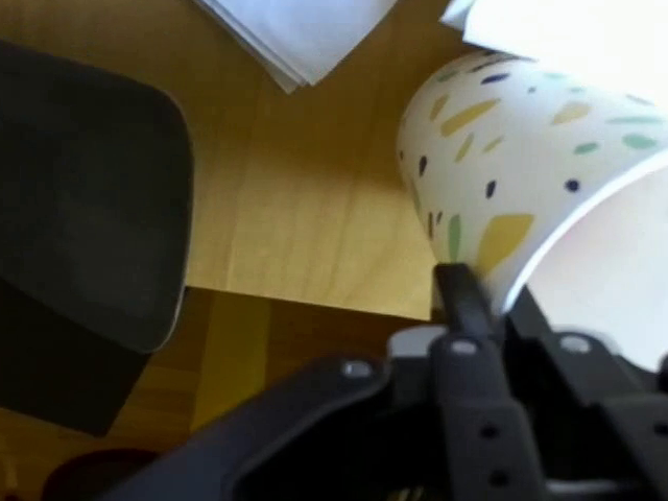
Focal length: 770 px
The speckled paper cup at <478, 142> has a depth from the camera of 0.188 metres.
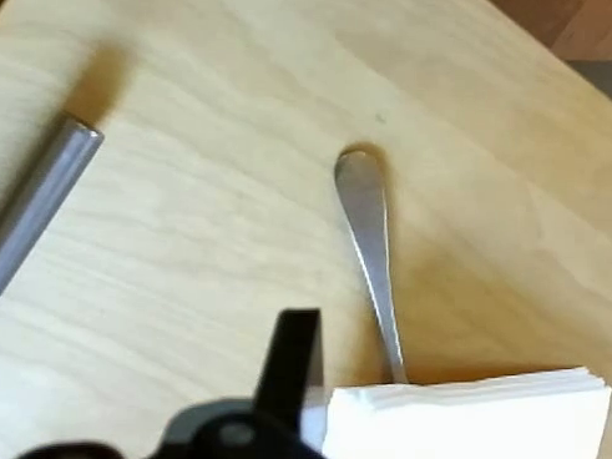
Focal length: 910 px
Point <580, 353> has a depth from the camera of 0.525 metres.
